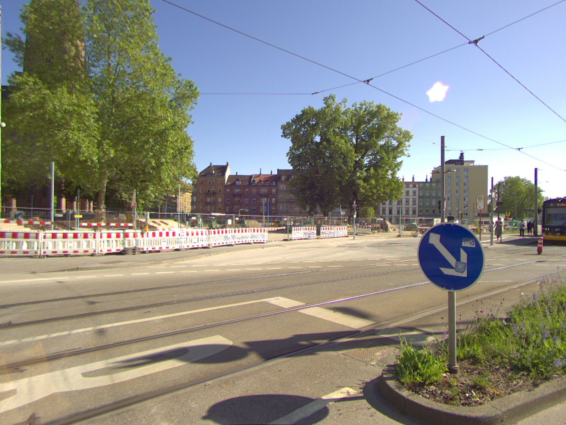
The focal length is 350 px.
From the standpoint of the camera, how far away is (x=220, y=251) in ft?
55.2

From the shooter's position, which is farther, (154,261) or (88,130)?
(88,130)

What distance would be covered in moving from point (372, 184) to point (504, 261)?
41482 mm

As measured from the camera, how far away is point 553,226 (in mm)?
26802

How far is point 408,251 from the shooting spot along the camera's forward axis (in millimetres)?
3435

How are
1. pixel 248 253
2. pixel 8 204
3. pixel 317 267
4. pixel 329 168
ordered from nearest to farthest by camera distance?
pixel 317 267
pixel 248 253
pixel 329 168
pixel 8 204

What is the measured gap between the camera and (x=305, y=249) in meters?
17.5

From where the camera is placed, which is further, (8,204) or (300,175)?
(8,204)

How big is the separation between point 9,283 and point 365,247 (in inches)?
646

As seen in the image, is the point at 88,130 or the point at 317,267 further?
the point at 88,130

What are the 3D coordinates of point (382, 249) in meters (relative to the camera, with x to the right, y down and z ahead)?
(4.99, 1.80, 17.79)

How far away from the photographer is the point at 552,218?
27.4 metres

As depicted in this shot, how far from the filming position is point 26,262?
1106 cm

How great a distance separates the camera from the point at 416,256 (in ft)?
11.2

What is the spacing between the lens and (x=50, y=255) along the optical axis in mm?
13910

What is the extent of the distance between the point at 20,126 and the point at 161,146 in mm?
9605

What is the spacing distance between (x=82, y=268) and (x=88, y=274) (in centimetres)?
164

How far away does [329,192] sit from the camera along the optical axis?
53.9 meters

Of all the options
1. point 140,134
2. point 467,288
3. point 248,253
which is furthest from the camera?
point 140,134

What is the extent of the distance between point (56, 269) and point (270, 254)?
8.05m

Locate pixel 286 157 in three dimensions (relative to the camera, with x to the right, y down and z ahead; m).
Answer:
(0.50, -9.37, 61.58)

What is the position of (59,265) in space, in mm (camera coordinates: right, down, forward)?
(-6930, 1579, 10491)

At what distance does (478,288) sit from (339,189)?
157 ft
